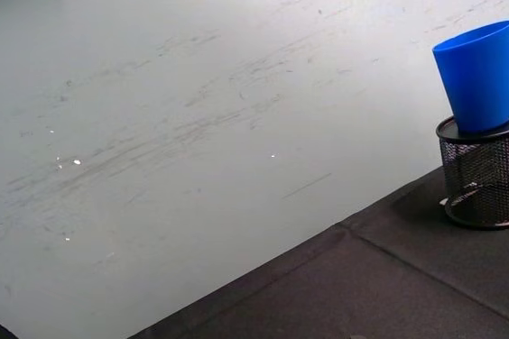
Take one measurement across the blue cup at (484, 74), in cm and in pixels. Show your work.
Actual span ≈ 9.4 cm
Endpoints: (470, 30), (501, 124)
Span in pixels = √((501 - 470)² + (124 - 30)²) = 99 px
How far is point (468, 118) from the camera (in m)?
0.329
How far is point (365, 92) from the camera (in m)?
0.720
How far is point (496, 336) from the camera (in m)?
0.250
